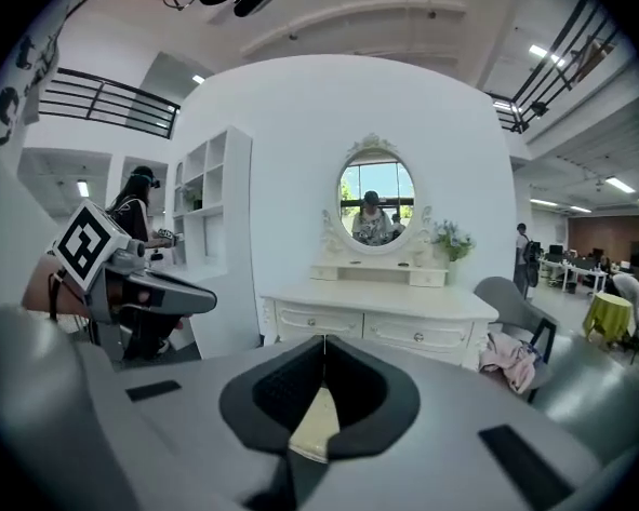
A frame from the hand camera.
What is the distance between the camera and point (x=360, y=295)?
a) 649 millimetres b) 421 millimetres
=> a
depth of point (x=319, y=246)
a) 1523 millimetres b) 3293 millimetres c) 2240 millimetres d) 1036 millimetres
=> d
Do you think point (x=196, y=323) or point (x=250, y=196) is closer to the camera?
a) point (x=250, y=196) b) point (x=196, y=323)
=> b
Compute the depth of point (x=207, y=188) in camera coordinates.
a) 1164 millimetres b) 545 millimetres
=> a
What's the z-distance of point (x=235, y=152) from the camera?
a) 10966 millimetres b) 1071 millimetres c) 5051 millimetres d) 2326 millimetres
=> b
Distance between point (x=196, y=323) and point (x=207, y=188) please
a) 336 millimetres b) 594 millimetres c) 1857 millimetres d) 1050 millimetres
=> d
What depth would a depth sensor at the camera report for point (x=280, y=158)?
a) 1089 millimetres b) 626 millimetres
=> a
dist point (x=360, y=295) to point (x=235, y=152)?
a) 833 millimetres b) 2142 millimetres c) 1336 millimetres d) 3435 millimetres
=> c
